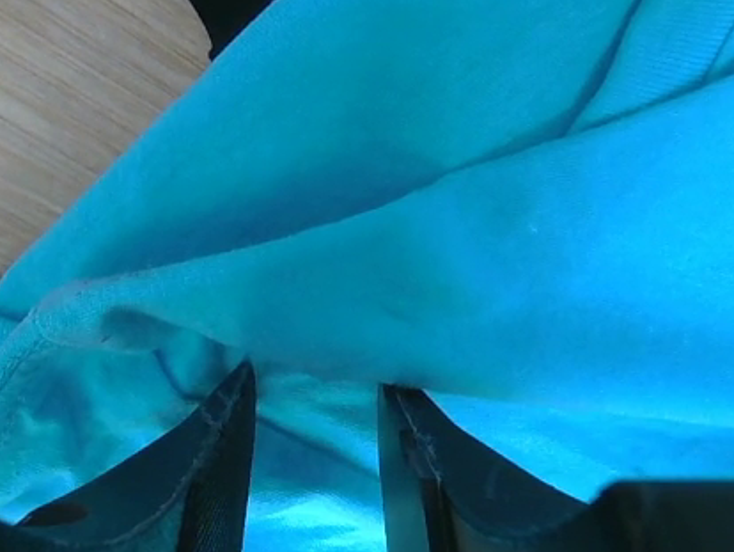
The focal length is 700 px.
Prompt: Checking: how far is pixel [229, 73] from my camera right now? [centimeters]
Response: 11.4cm

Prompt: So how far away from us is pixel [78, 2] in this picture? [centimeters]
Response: 11.3cm

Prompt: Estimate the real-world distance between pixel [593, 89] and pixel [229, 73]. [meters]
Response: 0.061m

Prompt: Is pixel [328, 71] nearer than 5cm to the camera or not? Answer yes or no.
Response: no

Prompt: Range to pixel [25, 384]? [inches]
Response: 5.1in

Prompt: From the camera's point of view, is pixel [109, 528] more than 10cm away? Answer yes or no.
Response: no

